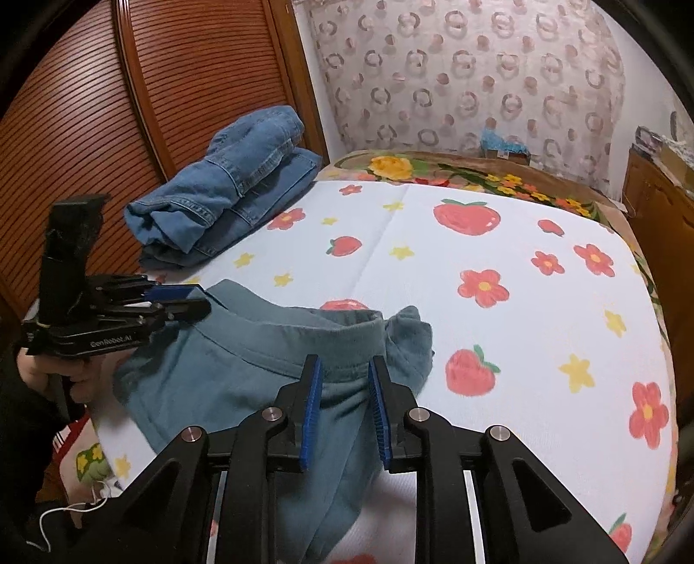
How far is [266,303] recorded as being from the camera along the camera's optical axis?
0.664 feet

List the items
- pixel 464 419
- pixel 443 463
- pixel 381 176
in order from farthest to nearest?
pixel 381 176 > pixel 464 419 > pixel 443 463

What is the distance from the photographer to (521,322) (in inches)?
6.20

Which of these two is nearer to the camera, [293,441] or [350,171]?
[293,441]

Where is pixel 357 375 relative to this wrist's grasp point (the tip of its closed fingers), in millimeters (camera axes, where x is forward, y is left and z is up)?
(5, -5, 0)

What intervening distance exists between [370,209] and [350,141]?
2004 millimetres

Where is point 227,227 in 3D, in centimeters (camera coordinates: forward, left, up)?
(29.7, 13.8, 9.0)

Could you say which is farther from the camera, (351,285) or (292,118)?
(292,118)

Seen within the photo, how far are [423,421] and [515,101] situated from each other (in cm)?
198.8

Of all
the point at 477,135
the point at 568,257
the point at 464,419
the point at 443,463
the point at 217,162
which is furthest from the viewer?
the point at 477,135

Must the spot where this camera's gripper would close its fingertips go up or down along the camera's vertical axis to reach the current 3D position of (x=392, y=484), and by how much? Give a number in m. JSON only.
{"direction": "down", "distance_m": 0.052}

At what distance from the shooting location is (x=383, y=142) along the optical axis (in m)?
1.80

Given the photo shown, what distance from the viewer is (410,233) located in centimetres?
25.1

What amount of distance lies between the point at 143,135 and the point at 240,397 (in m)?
0.85

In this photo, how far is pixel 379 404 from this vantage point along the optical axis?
0.286 ft

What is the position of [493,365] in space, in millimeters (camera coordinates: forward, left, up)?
(143, -88, -37)

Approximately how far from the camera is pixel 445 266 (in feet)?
0.69

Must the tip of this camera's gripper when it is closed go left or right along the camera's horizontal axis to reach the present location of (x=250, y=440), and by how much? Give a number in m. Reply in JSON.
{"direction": "left", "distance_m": 0.027}

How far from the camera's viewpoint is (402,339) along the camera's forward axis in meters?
0.15

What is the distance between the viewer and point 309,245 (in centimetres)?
27.3

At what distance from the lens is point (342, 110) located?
1.75 metres

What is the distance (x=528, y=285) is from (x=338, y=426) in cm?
17.1

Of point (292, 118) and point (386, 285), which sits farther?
point (292, 118)

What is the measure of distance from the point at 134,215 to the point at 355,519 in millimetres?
416

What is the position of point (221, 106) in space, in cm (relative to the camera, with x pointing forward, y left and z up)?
(71.0, 43.0, 69.1)

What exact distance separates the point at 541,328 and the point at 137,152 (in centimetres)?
93.6

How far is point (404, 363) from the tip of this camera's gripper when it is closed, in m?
0.04
